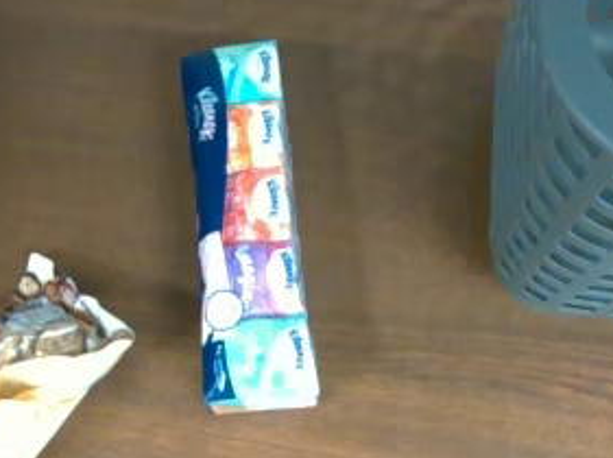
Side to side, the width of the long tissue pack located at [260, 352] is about 65 mm.
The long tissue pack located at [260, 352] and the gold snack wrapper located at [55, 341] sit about 138 mm from each other.
